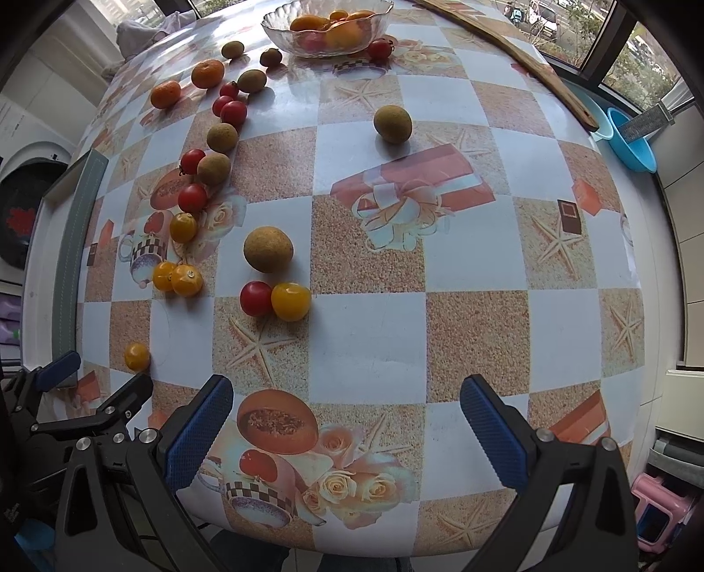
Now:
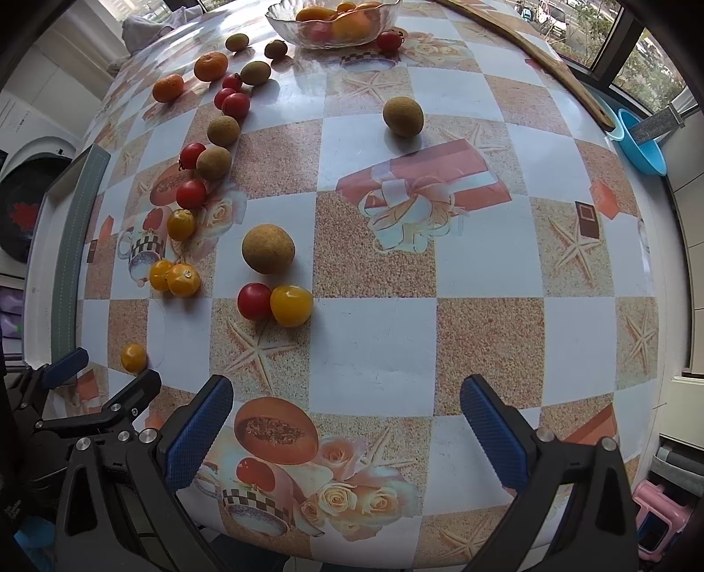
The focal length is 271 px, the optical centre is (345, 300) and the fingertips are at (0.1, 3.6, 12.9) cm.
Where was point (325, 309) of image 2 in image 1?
[323, 304]
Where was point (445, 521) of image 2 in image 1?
[443, 506]
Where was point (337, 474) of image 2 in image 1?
[337, 461]
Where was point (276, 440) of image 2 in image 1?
[277, 431]
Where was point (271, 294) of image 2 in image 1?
[272, 291]
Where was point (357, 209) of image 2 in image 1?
[350, 212]
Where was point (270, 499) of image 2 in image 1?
[273, 490]
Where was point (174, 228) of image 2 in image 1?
[177, 230]
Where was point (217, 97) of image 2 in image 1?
[215, 105]
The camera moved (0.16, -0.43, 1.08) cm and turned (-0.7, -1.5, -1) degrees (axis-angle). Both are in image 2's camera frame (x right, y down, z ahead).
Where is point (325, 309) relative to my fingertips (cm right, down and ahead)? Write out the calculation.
In image 1: (323, 304)
Lens distortion: small
Corrected for the turn = (323, 304) rotated by (0.7, 1.5, 1) degrees = (330, 300)
Shift in y = 300 - 309 = -9 px, too small to triangulate
Depth ≈ 14.4 cm
Right of the camera = (x - centre x) × depth / focal length = (325 - 345) × 14.4 / 271 = -1.1 cm
Down from the camera = (y - centre y) × depth / focal length = (309 - 300) × 14.4 / 271 = 0.5 cm
Offset = (right, down, depth) - fingertips = (-1.1, 0.5, 14.4) - (0.1, 3.6, 12.9) = (-1.2, -3.1, 1.5) cm
Would the fingertips close on that exact spot? no
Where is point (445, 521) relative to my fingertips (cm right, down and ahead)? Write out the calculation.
In image 1: (443, 506)
Lens distortion: too large to triangulate
Depth ≈ 11.1 cm
Right of the camera ≈ 5.9 cm
Down from the camera ≈ 13.0 cm
Offset = (right, down, depth) - fingertips = (5.9, 13.0, 11.1) - (0.1, 3.6, 12.9) = (5.8, 9.4, -1.8) cm
Would the fingertips close on that exact spot? no
